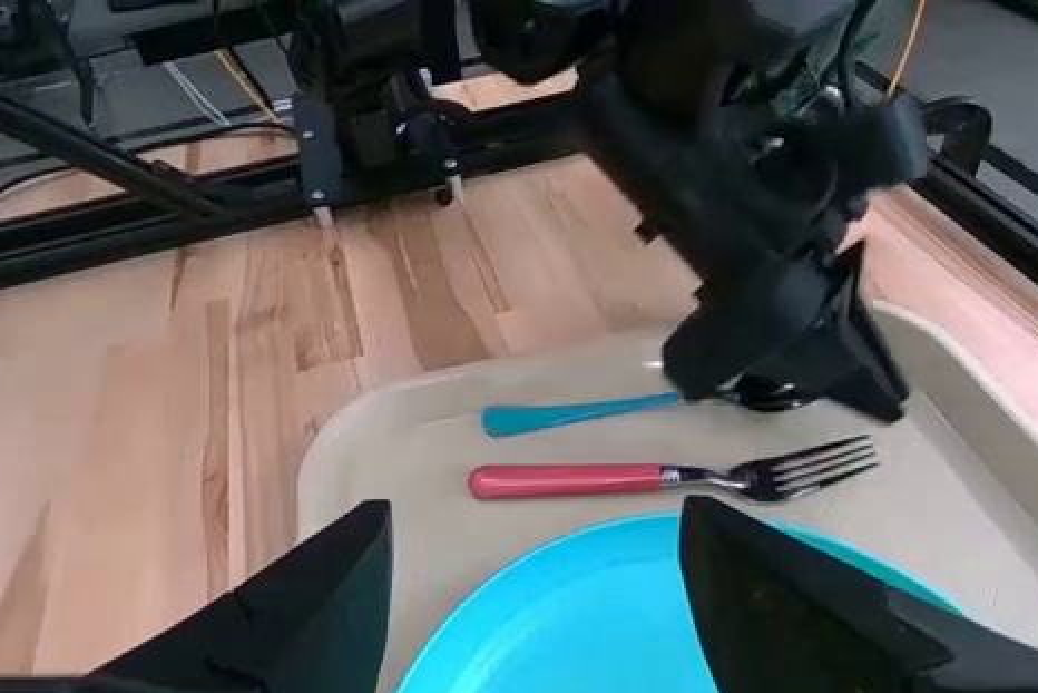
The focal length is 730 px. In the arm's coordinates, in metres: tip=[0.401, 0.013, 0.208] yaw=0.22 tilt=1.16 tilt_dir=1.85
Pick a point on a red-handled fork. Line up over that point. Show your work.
Red-handled fork: at (791, 475)
Going straight down, the gripper lands: below the image
Gap right in the image ≈ 0.116 m
Gap up in the image ≈ 0.162 m
Image right, in the arm's axes = (cos(yaw), sin(yaw)) = (cos(0.22), sin(0.22)) = (0.976, 0.218)
Image up, in the arm's axes = (-sin(yaw), cos(yaw)) = (-0.218, 0.976)
Move = gap right * image right + gap up * image up = 0.116 * (0.976, 0.218) + 0.162 * (-0.218, 0.976) = (0.078, 0.183) m
Goal = tip + move = (0.401, 0.013) + (0.078, 0.183) = (0.479, 0.196) m
Length of the move = sqrt(0.078^2 + 0.183^2) = 0.199 m
Already lined up (within 0.02 m)? 0.199 >= 0.02, so no
